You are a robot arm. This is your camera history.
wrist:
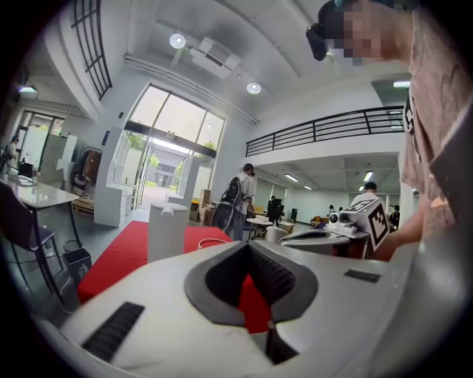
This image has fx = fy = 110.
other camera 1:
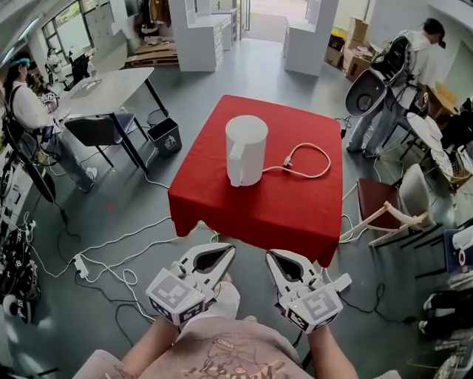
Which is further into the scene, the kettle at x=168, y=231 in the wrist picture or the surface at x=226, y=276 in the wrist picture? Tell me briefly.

The kettle at x=168, y=231 in the wrist picture, I'd say.

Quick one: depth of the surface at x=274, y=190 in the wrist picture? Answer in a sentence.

Its depth is about 5.63 m.

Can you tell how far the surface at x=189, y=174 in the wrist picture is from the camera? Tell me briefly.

Roughly 2.32 m.

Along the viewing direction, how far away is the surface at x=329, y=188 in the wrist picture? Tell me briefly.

4.81 m.

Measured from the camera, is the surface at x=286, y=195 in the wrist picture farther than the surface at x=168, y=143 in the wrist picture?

Yep.

